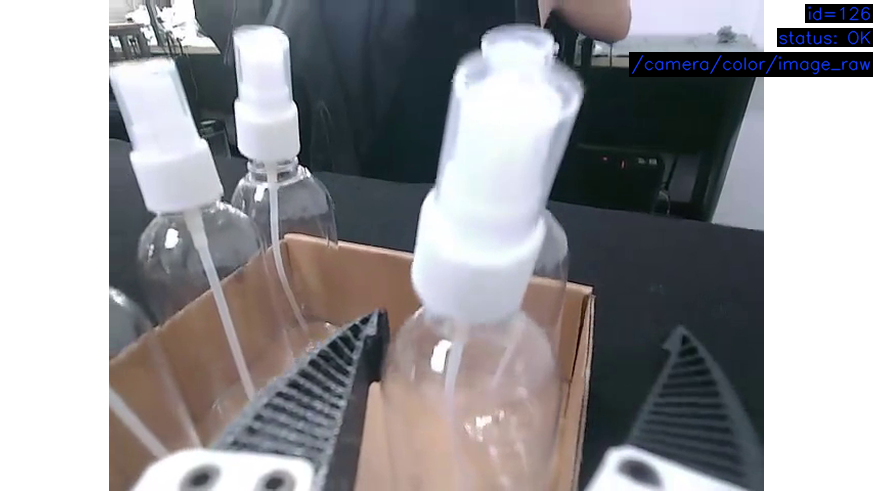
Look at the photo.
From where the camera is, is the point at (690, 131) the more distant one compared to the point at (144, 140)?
Yes

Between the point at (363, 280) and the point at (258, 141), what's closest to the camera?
Of the point at (363, 280) and the point at (258, 141), nearest the camera position is the point at (258, 141).

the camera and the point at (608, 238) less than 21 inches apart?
Yes

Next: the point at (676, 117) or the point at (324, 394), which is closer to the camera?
When the point at (676, 117) and the point at (324, 394) are compared by distance to the camera, the closer is the point at (324, 394).

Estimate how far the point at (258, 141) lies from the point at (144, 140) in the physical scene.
From the point at (144, 140) to the point at (258, 141) it is 1.6 inches.

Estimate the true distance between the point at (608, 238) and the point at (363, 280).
Straight-line distance, the point at (608, 238) to the point at (363, 280): 6.4 inches.

